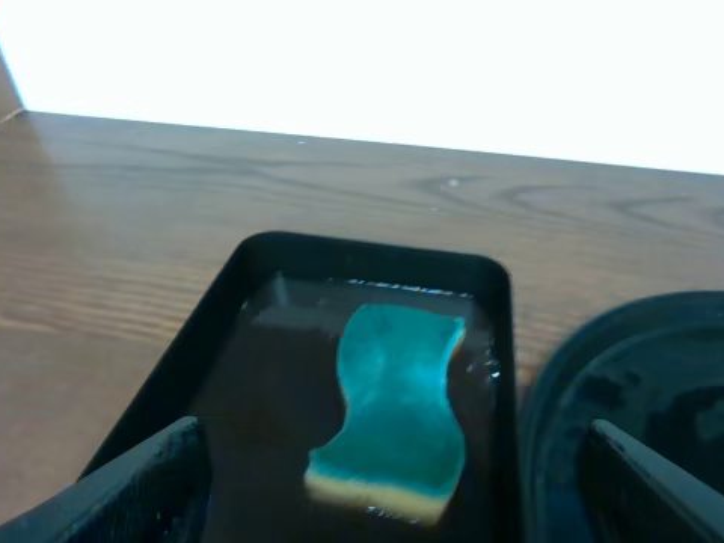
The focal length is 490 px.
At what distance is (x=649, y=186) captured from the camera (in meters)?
0.51

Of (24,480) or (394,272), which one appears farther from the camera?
(394,272)

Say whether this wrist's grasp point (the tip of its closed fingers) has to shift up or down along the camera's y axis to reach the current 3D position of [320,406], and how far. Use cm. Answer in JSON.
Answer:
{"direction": "down", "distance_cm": 4.5}

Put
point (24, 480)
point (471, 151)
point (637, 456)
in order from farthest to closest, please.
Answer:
point (471, 151)
point (24, 480)
point (637, 456)

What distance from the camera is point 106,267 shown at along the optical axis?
1.298 ft

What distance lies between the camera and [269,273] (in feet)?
1.22

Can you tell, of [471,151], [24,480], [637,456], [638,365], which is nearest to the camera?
[637,456]

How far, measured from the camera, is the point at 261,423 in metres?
0.28

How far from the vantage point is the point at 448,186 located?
50.5 centimetres

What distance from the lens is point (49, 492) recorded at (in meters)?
0.25

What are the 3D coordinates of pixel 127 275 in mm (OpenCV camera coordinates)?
(-180, 3, 389)

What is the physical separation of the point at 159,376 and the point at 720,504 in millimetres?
258

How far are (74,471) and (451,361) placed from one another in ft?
0.71

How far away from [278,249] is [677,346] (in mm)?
288

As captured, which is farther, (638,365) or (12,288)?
(12,288)

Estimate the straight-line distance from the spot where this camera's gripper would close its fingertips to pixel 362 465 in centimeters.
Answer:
14.4

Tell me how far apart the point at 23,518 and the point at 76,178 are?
0.53 meters

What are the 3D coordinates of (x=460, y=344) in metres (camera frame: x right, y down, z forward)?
(0.066, 0.048, 0.320)

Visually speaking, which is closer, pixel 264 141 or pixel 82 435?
pixel 82 435

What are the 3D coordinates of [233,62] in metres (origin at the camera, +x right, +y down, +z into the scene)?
(-0.145, -0.237, 0.564)

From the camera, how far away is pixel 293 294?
36.5cm

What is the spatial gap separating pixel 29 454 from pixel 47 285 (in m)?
0.15

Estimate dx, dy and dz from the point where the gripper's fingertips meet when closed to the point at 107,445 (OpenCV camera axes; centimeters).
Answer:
(-12.1, 4.5, 13.4)

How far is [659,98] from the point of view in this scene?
1.634 ft

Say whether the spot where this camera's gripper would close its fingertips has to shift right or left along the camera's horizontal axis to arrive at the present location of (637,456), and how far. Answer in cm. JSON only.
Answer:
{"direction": "right", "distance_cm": 3.8}

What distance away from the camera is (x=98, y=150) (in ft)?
1.85

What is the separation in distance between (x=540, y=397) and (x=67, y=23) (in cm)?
63.5
